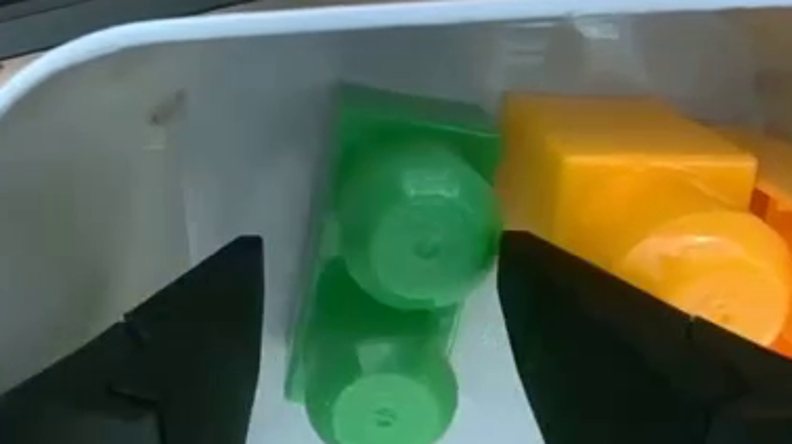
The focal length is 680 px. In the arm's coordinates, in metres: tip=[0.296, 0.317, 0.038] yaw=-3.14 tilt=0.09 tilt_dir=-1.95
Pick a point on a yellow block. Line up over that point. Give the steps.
Yellow block: pixel (644, 214)
Spot straight below the gripper: (378, 255)
Error right in the picture ≈ 0.036 m
Error up in the picture ≈ 0.012 m
Picture right, in the arm's axes = (cos(yaw), sin(yaw)) = (cos(-3.14), sin(-3.14)) = (-1.000, -0.002)
Picture up, in the arm's axes = (-sin(yaw), cos(yaw)) = (0.002, -1.000)
Move = error right · picture right + error up · picture up = 0.036 · (-1.000, -0.002) + 0.012 · (0.002, -1.000) = (-0.036, -0.012) m
Target = tip + move = (0.296, 0.317) + (-0.036, -0.012) = (0.260, 0.305) m
Distance to move = √((-0.036)² + (-0.012)²) = 0.038 m
Lined up to begin with (within 0.02 m)? 0.038 ≥ 0.02, so no
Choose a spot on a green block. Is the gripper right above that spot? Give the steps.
Green block: pixel (392, 302)
Spot straight below the gripper: (378, 255)
Error right in the picture ≈ 0.002 m
Error up in the picture ≈ -0.007 m
Picture right, in the arm's axes = (cos(yaw), sin(yaw)) = (cos(-3.14), sin(-3.14)) = (-1.000, -0.002)
Picture up, in the arm's axes = (-sin(yaw), cos(yaw)) = (0.002, -1.000)
Move = error right · picture right + error up · picture up = 0.002 · (-1.000, -0.002) + (-0.007) · (0.002, -1.000) = (-0.002, 0.007) m
Target = tip + move = (0.296, 0.317) + (-0.002, 0.007) = (0.294, 0.324) m
Distance to move = √((-0.002)² + 0.007²) = 0.007 m
Lined up (within 0.02 m)? 0.007 < 0.02, so yes
